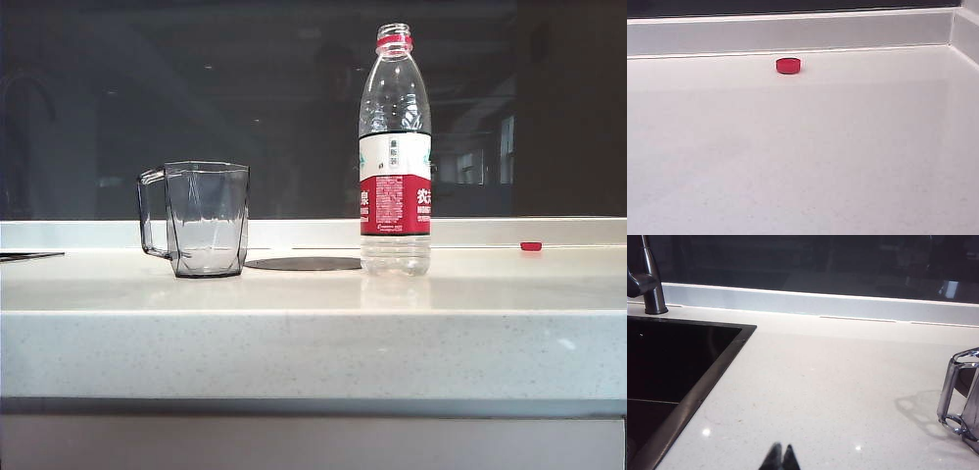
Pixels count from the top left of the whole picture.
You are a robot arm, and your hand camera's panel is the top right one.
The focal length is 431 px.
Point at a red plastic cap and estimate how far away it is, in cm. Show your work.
Location: (788, 65)
Opposite edges: (775, 65), (800, 65)
Apparent size = 800 - 775 = 25 px
True size ≈ 3.2 cm
Depth = focal length × true size / apparent size = 431 × 3.2 / 25 = 55.2 cm
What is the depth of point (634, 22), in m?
0.628
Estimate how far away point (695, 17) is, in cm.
64.4
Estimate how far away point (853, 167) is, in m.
0.354
